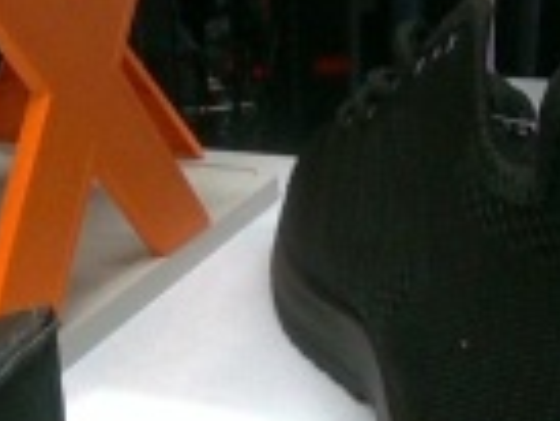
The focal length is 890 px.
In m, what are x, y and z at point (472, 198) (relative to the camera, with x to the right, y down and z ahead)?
(0.040, -0.002, 0.186)

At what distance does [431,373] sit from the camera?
0.587 feet

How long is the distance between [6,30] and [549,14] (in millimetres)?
1942

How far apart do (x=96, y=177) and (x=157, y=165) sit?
0.04 metres

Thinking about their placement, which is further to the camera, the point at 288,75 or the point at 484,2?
the point at 288,75

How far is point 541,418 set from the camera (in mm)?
146

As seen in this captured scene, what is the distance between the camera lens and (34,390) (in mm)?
90

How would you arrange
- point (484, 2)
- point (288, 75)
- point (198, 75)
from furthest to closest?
point (288, 75) → point (198, 75) → point (484, 2)

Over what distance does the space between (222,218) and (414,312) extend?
0.20 m

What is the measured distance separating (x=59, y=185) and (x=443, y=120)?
0.13 m

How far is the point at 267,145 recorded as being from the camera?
87.67 inches

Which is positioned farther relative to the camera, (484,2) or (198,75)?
(198,75)

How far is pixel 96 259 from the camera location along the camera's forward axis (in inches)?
13.77

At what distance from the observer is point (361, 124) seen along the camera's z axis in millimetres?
265

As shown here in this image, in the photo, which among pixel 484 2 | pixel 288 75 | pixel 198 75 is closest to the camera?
pixel 484 2

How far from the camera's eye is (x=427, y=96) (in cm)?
22.1

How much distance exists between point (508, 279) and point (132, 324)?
0.602 ft

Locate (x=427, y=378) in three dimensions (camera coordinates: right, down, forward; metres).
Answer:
(0.031, 0.035, 0.181)

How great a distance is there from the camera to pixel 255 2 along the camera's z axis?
2192 mm

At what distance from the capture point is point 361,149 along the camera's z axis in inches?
10.25

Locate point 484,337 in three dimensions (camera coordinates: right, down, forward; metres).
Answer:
(0.039, 0.024, 0.166)

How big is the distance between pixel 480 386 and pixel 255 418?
0.11 meters

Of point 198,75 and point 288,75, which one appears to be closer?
point 198,75
